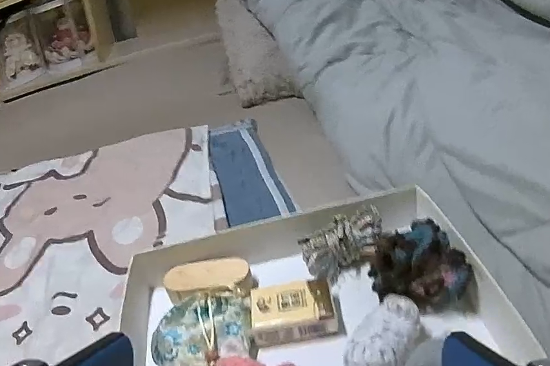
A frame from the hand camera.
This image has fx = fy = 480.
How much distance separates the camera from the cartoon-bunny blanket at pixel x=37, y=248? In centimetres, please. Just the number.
60.1

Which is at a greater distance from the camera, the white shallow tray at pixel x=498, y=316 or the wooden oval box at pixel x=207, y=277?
wooden oval box

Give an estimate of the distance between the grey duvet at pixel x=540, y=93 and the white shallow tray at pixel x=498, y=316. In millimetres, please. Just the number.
237

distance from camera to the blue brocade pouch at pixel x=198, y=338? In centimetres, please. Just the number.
40.3

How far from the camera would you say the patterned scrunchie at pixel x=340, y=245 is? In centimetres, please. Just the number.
47.3

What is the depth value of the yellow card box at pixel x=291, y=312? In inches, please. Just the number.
16.3

